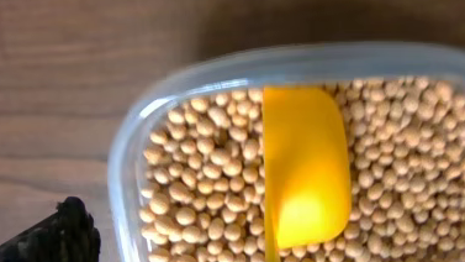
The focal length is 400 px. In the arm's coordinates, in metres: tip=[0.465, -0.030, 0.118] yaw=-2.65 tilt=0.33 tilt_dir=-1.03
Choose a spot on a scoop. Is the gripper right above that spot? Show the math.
Scoop: pixel (305, 145)
Spot straight below the gripper: (283, 168)
Error right in the image ≈ 0.007 m
Error up in the image ≈ 0.007 m
Image right, in the arm's axes = (cos(yaw), sin(yaw)) = (cos(-2.65), sin(-2.65)) = (-0.882, -0.472)
Image up, in the arm's axes = (-sin(yaw), cos(yaw)) = (0.472, -0.882)
Move = error right × image right + error up × image up = 0.007 × (-0.882, -0.472) + 0.007 × (0.472, -0.882) = (-0.003, -0.009) m
New position = tip + move = (0.465, -0.030) + (-0.003, -0.009) = (0.462, -0.039) m
Length of the move = √((-0.003)² + (-0.009)²) = 0.009 m
Lined up (within 0.02 m)? 0.009 < 0.02, so yes
